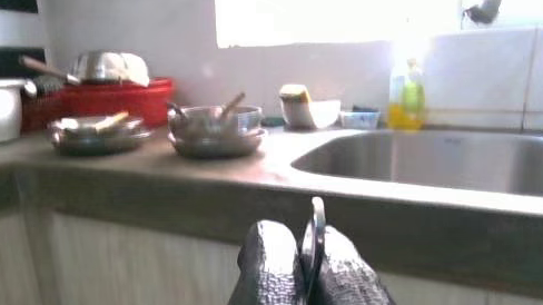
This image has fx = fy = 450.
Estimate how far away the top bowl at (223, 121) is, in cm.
68.7
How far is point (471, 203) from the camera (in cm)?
43.9
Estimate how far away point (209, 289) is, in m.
0.65
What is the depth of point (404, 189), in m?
0.49
